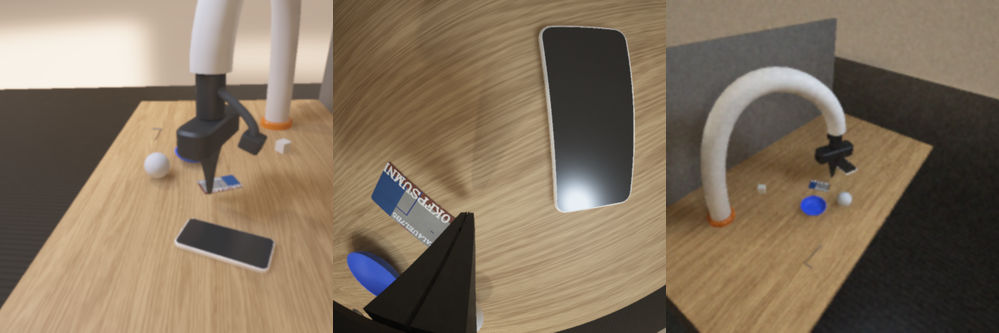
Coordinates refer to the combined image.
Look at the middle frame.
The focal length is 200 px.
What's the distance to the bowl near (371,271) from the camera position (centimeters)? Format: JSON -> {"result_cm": 21.3}
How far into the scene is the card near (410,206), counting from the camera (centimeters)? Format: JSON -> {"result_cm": 17.3}
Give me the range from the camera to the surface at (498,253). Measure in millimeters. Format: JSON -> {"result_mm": 181}
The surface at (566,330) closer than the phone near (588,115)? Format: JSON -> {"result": false}
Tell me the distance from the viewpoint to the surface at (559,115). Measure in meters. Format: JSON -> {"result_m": 0.130}
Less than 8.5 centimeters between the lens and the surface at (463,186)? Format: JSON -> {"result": false}
